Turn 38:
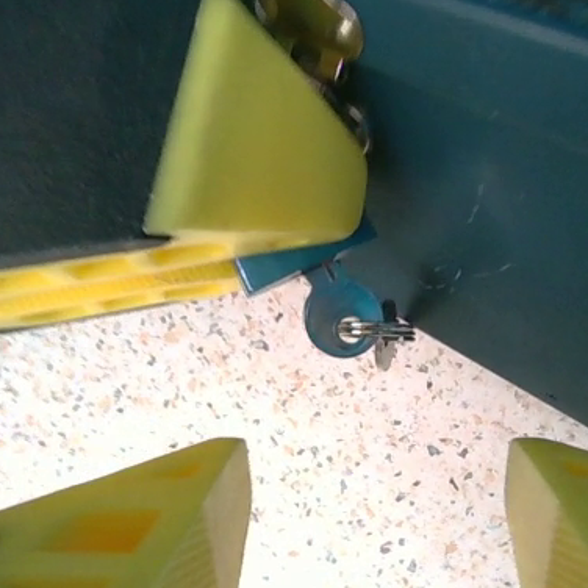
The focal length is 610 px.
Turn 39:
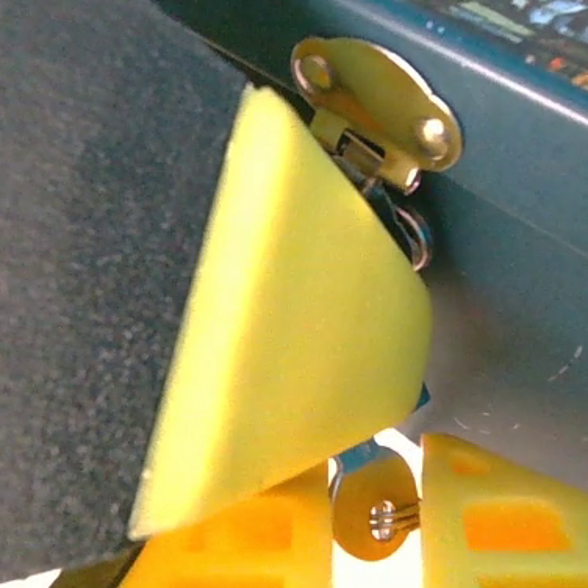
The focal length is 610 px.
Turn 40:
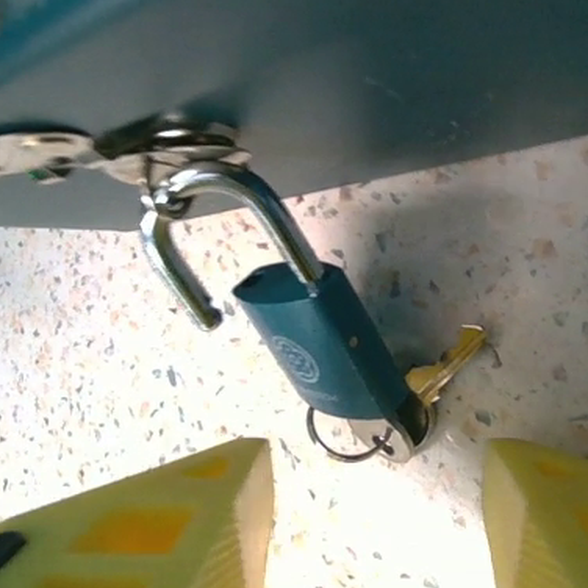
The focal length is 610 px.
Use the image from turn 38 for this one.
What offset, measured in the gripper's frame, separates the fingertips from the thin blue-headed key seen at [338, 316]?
left 0.007 m, then up 0.013 m, then forward 0.023 m
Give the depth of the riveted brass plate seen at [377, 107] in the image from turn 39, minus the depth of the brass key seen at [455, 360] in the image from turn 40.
-0.031 m
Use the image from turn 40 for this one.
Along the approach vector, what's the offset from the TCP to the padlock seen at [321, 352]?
0.010 m
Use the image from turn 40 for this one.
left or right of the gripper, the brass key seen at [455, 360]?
right
